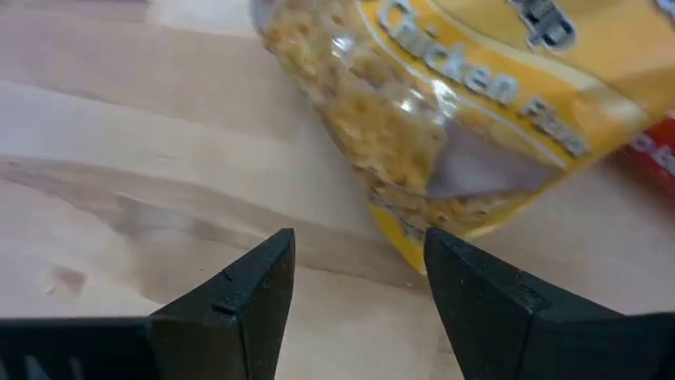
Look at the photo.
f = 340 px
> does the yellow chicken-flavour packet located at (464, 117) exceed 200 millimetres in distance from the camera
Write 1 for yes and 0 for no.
0
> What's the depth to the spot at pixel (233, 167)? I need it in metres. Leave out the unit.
0.160
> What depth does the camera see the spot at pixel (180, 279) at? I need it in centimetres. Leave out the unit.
16.3
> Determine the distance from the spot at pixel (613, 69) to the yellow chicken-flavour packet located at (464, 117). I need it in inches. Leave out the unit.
1.4
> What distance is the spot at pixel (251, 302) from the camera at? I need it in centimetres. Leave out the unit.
6.2
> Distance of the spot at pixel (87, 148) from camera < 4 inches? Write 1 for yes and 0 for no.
0
